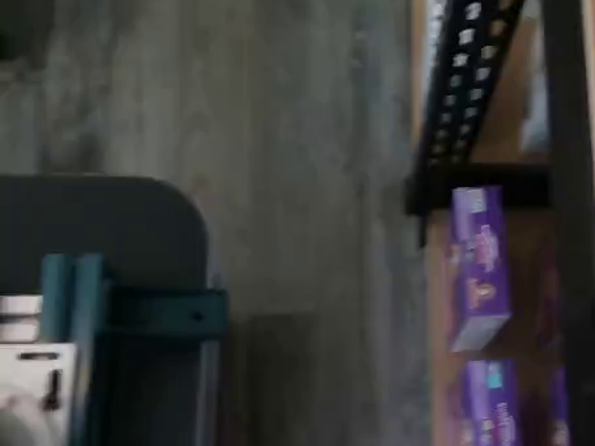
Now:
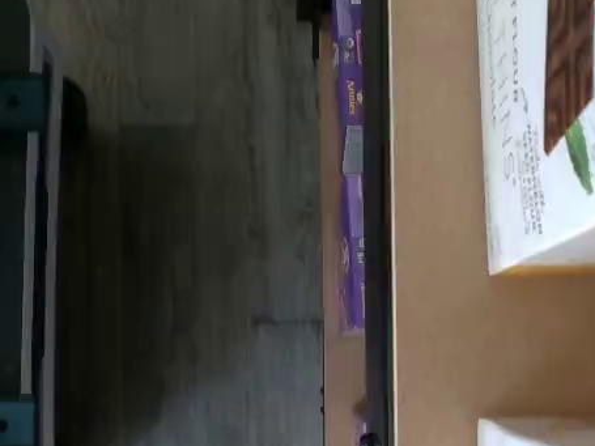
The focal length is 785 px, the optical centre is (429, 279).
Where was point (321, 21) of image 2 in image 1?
[430, 216]
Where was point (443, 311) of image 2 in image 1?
out of view
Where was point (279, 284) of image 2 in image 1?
out of view
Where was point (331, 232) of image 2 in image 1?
[440, 409]
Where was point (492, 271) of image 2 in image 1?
out of view
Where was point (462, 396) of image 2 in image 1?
out of view
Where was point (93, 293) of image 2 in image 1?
out of view
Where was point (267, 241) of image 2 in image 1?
[377, 417]
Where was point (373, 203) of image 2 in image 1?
[582, 432]
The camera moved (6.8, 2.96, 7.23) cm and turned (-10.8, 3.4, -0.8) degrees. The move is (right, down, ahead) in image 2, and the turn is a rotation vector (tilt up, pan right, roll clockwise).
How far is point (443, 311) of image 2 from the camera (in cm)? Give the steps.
Same point in image 1: out of view, so can't triangulate
Estimated depth ≈ 24.3 cm
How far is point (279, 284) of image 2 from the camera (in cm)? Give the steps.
Same point in image 1: out of view, so can't triangulate
Estimated depth ≈ 95.2 cm
